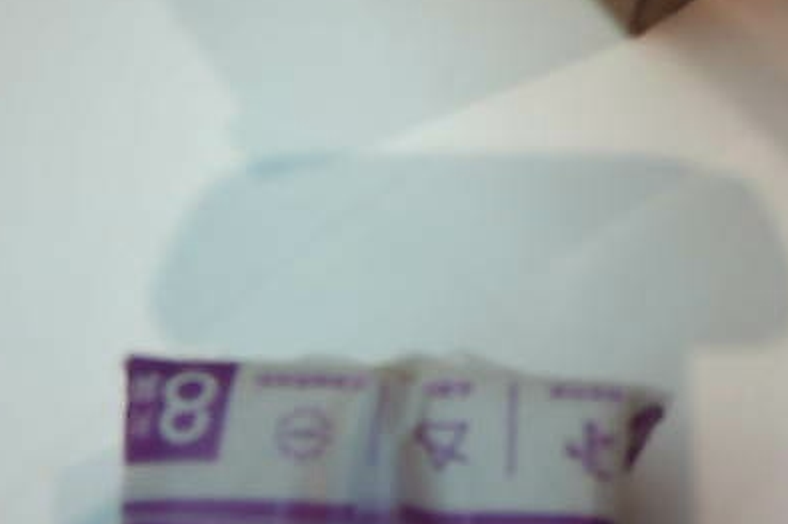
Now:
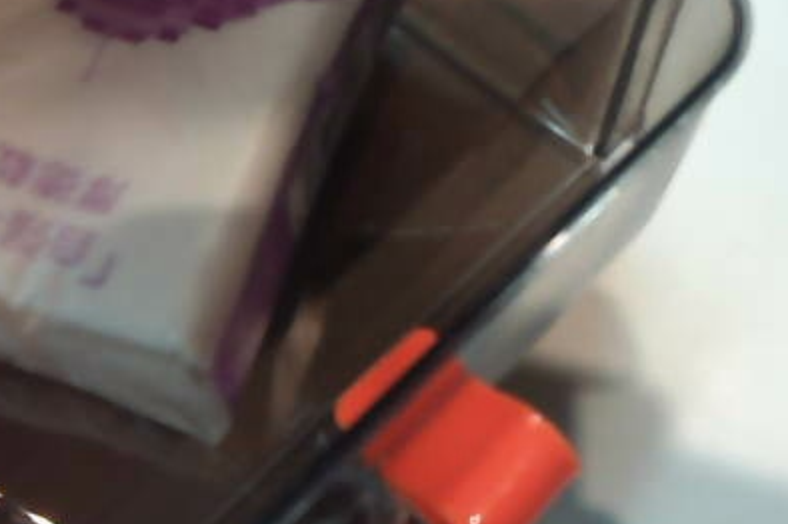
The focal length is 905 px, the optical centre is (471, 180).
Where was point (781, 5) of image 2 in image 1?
out of view
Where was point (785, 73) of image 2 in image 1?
out of view
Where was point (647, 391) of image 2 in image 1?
out of view
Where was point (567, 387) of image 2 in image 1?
out of view
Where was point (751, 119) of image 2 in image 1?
out of view
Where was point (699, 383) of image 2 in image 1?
out of view
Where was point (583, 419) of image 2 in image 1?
out of view
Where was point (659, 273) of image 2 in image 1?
out of view
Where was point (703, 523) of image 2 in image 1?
out of view
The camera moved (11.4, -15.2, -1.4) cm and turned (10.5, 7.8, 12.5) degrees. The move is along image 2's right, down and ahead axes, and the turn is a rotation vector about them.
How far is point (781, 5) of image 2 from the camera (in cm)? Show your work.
Match in image 1: out of view, so can't triangulate
Depth ≈ 29.7 cm
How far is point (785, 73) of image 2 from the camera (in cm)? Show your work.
Match in image 1: out of view, so can't triangulate
Depth ≈ 28.2 cm
